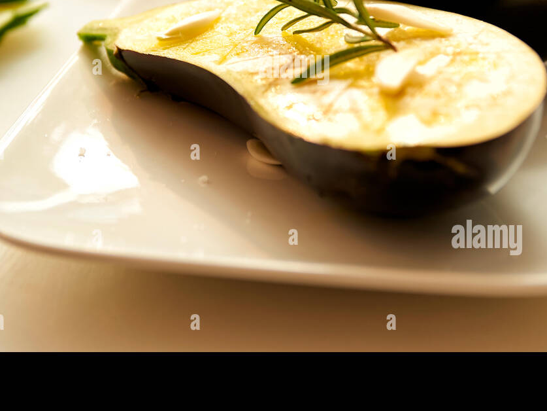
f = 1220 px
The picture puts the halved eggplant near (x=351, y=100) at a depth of 42.0 centimetres.
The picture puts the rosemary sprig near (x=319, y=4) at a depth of 46.0 centimetres.
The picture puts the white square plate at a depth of 43.3 centimetres.
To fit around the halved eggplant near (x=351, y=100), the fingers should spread 6.8 centimetres.
